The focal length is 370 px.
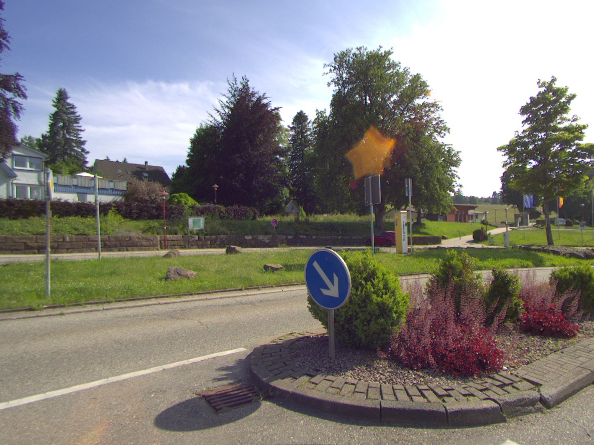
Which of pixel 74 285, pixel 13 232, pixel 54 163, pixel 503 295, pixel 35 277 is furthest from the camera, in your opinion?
pixel 54 163

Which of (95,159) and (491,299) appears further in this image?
(95,159)

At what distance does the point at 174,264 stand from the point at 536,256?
16.5m

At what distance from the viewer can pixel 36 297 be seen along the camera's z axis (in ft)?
24.1

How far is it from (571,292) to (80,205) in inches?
1399

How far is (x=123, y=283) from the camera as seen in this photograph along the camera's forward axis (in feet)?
27.6

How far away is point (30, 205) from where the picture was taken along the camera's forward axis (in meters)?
29.9

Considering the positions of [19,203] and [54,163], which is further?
[54,163]

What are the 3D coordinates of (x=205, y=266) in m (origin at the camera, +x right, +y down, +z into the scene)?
(-2.88, 1.32, 11.57)

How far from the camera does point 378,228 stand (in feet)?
137

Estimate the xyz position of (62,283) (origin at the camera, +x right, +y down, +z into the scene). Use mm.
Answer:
(-5269, 1329, 8386)

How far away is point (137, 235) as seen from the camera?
21.9m

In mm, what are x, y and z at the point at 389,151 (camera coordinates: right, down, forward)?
(9935, -7340, 38872)

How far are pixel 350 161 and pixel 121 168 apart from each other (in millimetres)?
60235

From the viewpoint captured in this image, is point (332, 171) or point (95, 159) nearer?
point (332, 171)

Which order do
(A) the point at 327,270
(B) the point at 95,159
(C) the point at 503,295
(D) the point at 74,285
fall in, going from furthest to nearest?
(B) the point at 95,159, (D) the point at 74,285, (C) the point at 503,295, (A) the point at 327,270

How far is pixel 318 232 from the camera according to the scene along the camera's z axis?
35693 millimetres

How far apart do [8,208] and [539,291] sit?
34.9 metres

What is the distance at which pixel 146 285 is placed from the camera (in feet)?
28.4

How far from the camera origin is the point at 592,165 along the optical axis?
19.9 meters

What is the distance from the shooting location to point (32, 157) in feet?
112

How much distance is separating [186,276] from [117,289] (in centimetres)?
185

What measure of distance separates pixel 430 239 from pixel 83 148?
219ft
